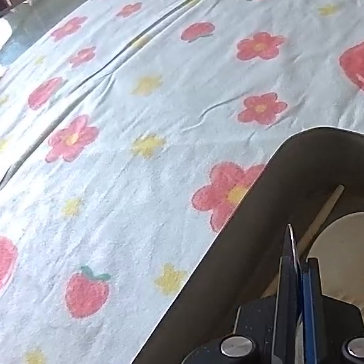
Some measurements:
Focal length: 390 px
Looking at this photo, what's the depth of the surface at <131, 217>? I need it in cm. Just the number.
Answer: 26.0
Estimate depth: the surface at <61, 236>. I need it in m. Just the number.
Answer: 0.274
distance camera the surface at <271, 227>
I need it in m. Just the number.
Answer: 0.197
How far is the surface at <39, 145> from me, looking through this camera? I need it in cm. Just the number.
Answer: 34.9
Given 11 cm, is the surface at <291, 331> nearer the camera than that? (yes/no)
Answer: yes
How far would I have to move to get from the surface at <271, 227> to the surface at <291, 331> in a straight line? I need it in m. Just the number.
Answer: 0.118
